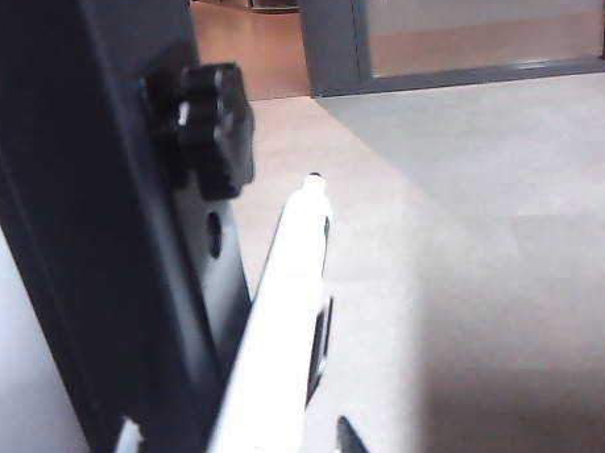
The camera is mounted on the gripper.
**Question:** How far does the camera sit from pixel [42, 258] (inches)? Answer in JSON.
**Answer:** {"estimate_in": 4.0}

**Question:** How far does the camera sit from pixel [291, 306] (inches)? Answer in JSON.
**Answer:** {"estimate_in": 5.1}

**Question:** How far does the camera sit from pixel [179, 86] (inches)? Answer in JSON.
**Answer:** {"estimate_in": 3.9}

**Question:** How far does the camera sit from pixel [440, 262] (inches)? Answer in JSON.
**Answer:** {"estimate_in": 61.9}

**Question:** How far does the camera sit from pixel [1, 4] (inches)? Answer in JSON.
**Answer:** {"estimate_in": 3.2}

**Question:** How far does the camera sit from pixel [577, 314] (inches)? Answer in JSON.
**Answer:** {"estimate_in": 54.5}

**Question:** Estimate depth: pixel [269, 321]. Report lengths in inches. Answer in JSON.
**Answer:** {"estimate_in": 4.9}

